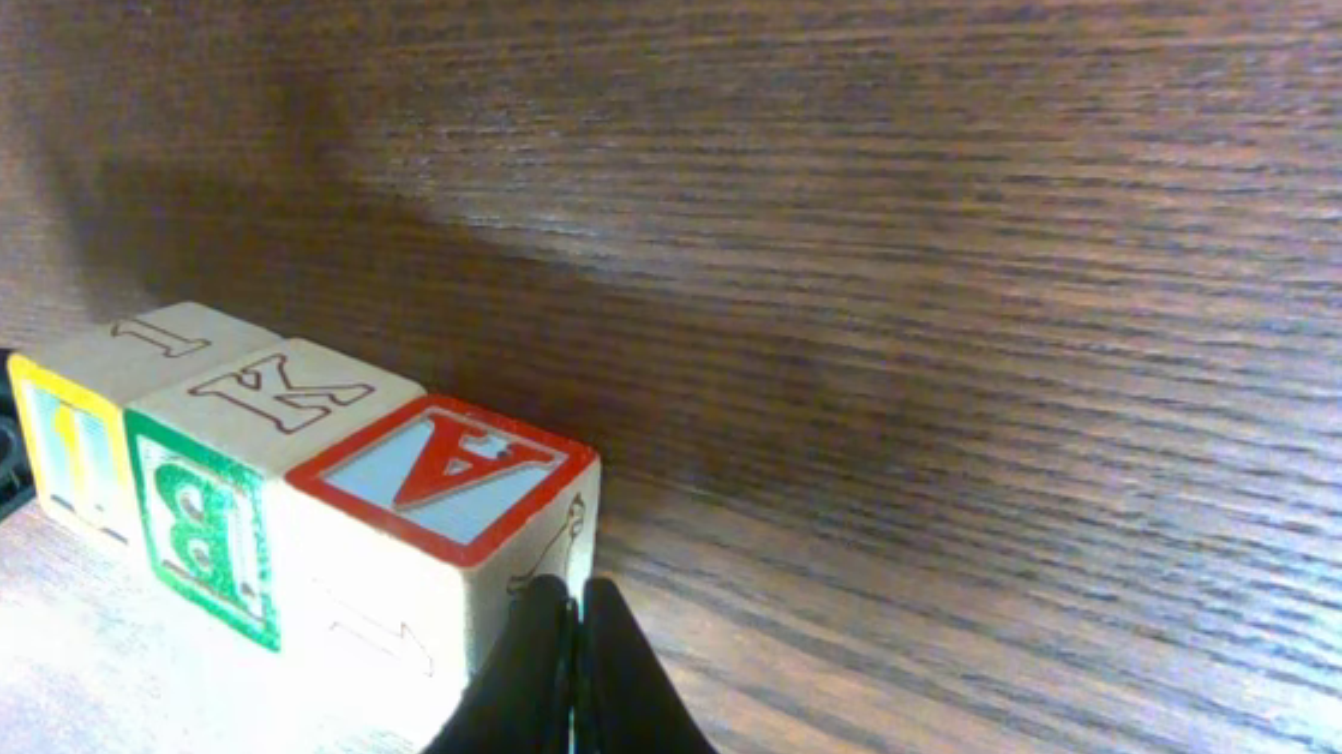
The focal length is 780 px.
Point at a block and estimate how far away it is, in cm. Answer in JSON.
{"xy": [85, 375], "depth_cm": 11.3}
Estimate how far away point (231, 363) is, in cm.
12.0
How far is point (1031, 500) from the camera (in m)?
0.079
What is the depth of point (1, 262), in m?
0.178
